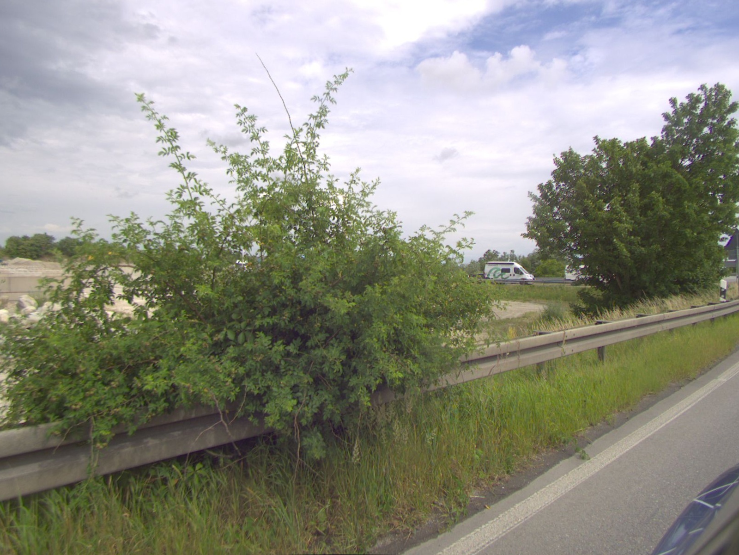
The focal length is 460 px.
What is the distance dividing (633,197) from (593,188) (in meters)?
1.76

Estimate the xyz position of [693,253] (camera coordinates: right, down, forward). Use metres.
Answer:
(12.71, -0.91, 18.95)

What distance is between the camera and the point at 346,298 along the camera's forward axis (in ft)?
8.33

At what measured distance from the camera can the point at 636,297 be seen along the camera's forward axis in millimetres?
21366

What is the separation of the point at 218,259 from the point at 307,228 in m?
0.92

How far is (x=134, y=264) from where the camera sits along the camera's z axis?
2514 millimetres

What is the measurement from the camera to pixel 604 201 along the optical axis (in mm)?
22714

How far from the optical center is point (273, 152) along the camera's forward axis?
10.6 feet

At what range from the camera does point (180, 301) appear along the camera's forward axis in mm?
3102

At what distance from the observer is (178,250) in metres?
2.50

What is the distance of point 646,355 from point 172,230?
7.31m

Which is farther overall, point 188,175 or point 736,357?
point 736,357

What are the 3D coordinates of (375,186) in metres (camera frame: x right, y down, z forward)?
(0.04, -0.61, 3.18)

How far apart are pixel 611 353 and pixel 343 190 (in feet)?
21.1

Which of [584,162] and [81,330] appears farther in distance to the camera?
[584,162]

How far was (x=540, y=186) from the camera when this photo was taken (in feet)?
73.8

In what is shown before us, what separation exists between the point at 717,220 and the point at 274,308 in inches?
992

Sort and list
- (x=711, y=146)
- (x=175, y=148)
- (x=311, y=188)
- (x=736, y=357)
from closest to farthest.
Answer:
(x=175, y=148)
(x=311, y=188)
(x=736, y=357)
(x=711, y=146)

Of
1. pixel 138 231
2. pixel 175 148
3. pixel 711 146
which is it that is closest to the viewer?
pixel 138 231

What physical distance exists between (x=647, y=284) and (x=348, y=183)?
72.5 feet

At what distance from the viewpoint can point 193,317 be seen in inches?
117

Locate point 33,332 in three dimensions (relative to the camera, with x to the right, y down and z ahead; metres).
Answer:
(-1.73, 0.27, 2.25)

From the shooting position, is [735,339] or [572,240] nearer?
[735,339]
